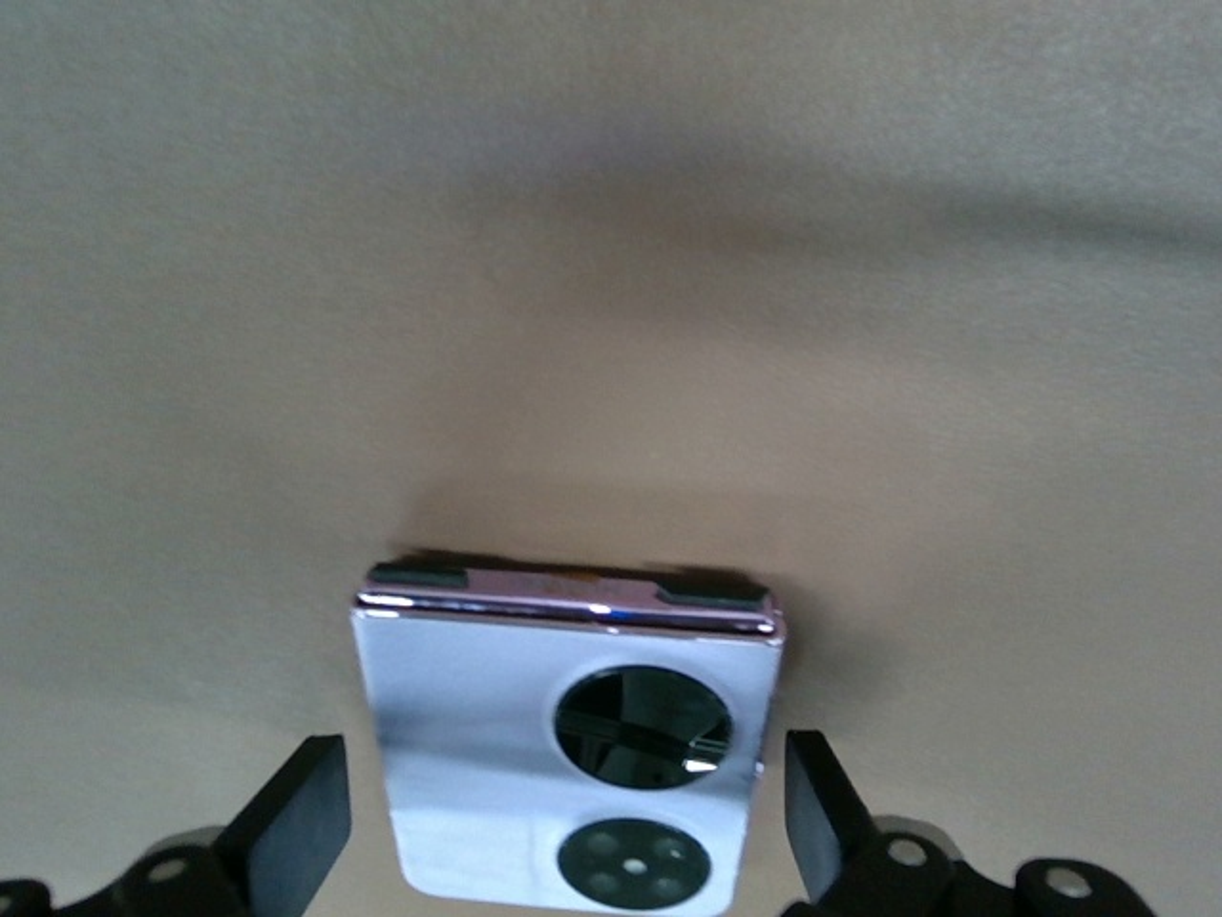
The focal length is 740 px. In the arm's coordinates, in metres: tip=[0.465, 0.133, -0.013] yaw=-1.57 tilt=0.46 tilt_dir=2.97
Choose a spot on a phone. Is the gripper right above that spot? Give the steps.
Phone: at (497, 725)
Where the gripper would land: (570, 746)
Offset right in the picture ~ -0.010 m
Offset up in the picture ~ 0.027 m
Picture right, in the arm's axes = (cos(yaw), sin(yaw)) = (cos(-1.57), sin(-1.57)) = (0.001, -1.000)
Picture up, in the arm's axes = (-sin(yaw), cos(yaw)) = (1.000, 0.001)
Move = offset right * picture right + offset up * picture up = -0.010 * (0.001, -1.000) + 0.027 * (1.000, 0.001) = (0.027, 0.010) m
New position = tip + move = (0.465, 0.133) + (0.027, 0.010) = (0.492, 0.143) m
Length of the move = sqrt(0.027**2 + 0.010**2) = 0.029 m
Lined up (within 0.02 m)? 0.029 >= 0.02, so no
